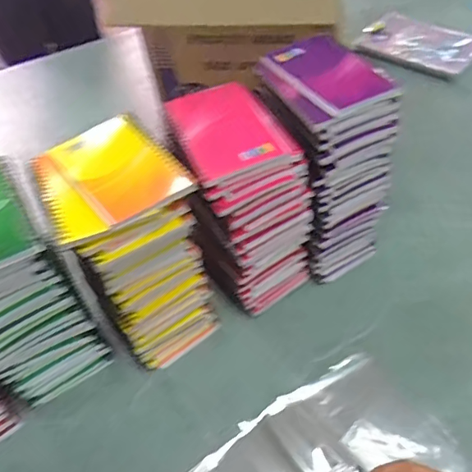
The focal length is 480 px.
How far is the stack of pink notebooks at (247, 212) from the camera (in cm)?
52.7
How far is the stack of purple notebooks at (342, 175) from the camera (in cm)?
55.5
